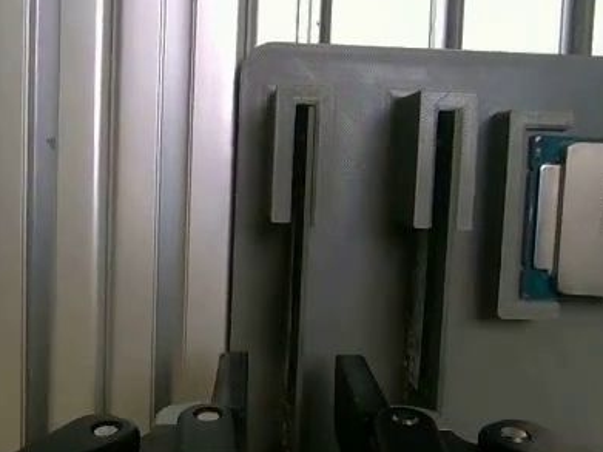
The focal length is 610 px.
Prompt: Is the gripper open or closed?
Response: The gripper is open.

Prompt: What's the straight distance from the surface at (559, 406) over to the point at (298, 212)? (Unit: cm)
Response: 10.1 cm

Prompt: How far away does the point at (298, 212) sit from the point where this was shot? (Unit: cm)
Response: 16.5 cm

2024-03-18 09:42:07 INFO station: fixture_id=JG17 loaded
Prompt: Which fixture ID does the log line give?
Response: The log line gives the fixture ID JG17.

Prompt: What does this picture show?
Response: A black gripper faces a grey panel with slotted holders and a computer processor in a bracket, beside ridged metal rails.

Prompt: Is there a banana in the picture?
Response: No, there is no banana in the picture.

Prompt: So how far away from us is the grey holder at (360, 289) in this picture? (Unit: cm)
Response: 18.3 cm

